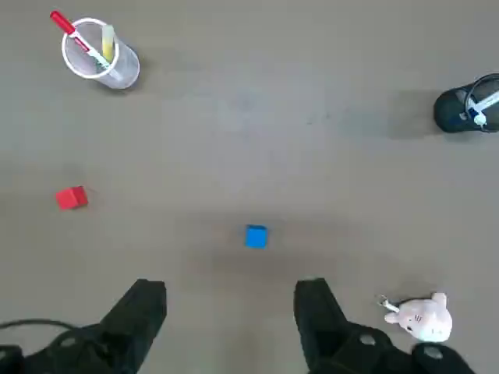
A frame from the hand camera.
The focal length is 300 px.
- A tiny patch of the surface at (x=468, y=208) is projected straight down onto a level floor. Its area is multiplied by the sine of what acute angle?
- 90 degrees
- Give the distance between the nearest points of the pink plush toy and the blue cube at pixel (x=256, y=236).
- 26cm
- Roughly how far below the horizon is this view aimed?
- 84 degrees
